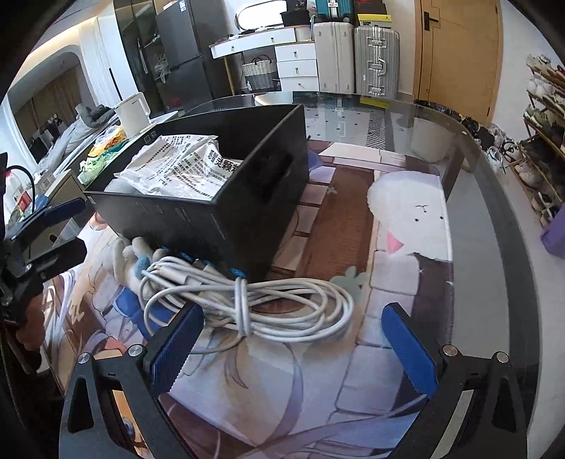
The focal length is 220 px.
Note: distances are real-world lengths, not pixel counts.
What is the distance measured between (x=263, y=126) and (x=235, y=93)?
239.6 centimetres

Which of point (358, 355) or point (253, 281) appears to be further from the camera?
point (253, 281)

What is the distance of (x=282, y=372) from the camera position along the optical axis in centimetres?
10.4

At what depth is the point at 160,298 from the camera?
0.105 meters

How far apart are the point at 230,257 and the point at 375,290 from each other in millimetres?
89

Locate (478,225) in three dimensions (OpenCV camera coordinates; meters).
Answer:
(0.176, -0.018, 0.149)

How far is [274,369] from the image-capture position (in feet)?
0.345

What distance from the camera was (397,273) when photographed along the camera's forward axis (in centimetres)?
13.1

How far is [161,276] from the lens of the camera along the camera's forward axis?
110mm

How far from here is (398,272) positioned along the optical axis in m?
0.132

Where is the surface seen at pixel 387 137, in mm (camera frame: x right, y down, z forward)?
(130, -148, 253)

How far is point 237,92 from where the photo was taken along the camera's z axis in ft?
6.209

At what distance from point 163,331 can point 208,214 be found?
54 millimetres

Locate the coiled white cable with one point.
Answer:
[247, 300]

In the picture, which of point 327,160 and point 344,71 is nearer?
point 327,160

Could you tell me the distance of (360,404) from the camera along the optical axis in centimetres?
8.8

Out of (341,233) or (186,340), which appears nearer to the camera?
(186,340)

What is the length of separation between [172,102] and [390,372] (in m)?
2.991
